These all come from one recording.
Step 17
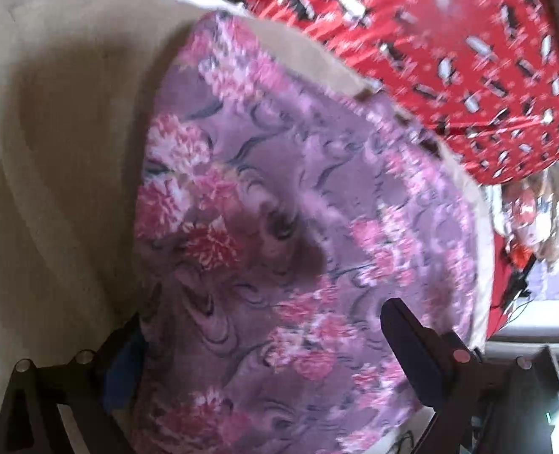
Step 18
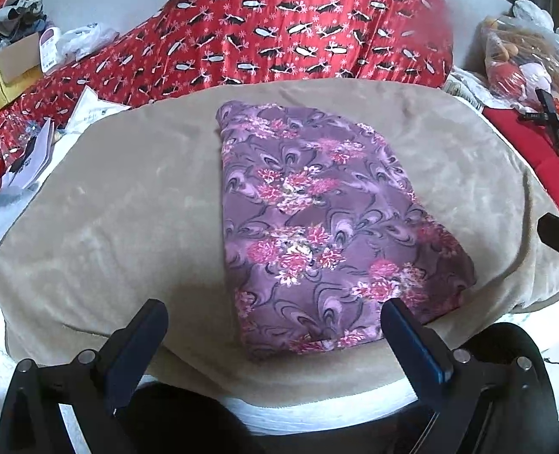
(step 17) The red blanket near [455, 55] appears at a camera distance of 20.4 centimeters.
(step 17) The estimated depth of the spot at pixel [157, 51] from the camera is 9.1 centimeters.
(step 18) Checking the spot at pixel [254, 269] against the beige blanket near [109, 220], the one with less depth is the spot at pixel [254, 269].
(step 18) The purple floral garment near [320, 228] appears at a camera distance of 21.3 centimeters.
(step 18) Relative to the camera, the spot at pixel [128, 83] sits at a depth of 53.1 centimeters.
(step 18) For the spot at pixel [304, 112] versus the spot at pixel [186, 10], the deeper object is the spot at pixel [186, 10].
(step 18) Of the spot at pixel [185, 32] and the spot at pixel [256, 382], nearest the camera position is the spot at pixel [256, 382].
